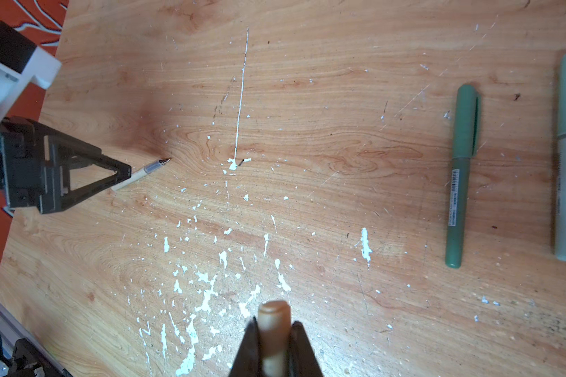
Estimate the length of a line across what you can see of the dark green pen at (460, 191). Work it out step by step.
Physical span ~ 13.9 cm
Edge pixels: (454, 268), (469, 85)
Span in pixels = sqrt((469 - 454)**2 + (268 - 85)**2) = 184 px
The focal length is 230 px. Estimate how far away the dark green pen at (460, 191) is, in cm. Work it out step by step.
Distance = focal length * physical span / span in pixels = 230 * 13.9 / 184 = 17.4 cm
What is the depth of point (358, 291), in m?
0.21
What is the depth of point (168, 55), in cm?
37.3
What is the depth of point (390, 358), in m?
0.20
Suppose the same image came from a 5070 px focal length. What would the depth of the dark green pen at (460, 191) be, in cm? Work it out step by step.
Distance = focal length * physical span / span in pixels = 5070 * 13.9 / 184 = 383.0 cm
